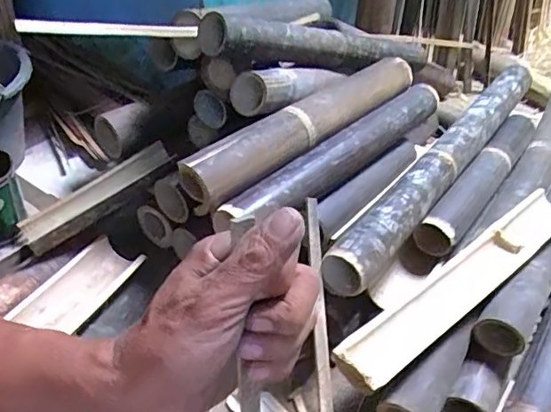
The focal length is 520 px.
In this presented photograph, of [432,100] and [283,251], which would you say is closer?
[283,251]

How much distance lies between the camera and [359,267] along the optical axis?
60.5 centimetres

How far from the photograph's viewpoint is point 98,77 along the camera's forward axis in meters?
1.010

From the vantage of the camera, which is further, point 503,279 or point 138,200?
point 138,200

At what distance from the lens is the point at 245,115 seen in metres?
0.756

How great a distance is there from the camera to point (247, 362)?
297 mm

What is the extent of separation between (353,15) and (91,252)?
1066 mm

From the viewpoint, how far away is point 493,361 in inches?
26.05

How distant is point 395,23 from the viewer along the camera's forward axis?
1.735 m

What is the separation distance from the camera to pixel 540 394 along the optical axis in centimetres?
63.9

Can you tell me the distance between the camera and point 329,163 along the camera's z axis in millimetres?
699

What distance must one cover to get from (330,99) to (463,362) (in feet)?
1.320

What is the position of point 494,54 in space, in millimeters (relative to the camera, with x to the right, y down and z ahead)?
(627, -433, 1490)

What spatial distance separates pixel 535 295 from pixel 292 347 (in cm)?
50.9

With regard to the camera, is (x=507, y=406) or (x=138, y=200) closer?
(x=507, y=406)

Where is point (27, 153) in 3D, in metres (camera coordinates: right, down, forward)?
(-0.433, -0.093, 0.911)

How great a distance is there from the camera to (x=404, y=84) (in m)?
0.872

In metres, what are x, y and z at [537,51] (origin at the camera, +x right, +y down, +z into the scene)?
(0.834, -0.491, 1.659)

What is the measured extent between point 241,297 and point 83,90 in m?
0.888

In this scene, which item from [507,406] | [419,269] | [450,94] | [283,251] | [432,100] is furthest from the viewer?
[450,94]

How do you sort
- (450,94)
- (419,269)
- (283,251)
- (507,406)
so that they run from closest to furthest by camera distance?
1. (283,251)
2. (507,406)
3. (419,269)
4. (450,94)

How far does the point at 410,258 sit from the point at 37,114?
2.352 ft

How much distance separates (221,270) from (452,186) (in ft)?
2.004
